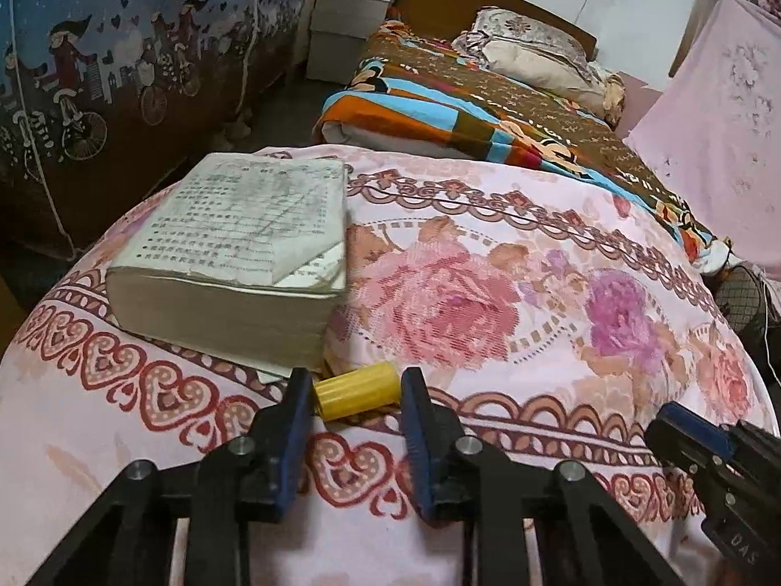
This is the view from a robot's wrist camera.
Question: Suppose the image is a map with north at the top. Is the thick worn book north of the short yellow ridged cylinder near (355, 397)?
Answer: yes

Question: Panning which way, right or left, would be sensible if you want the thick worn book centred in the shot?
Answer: left

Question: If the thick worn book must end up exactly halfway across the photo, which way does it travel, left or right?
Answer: right

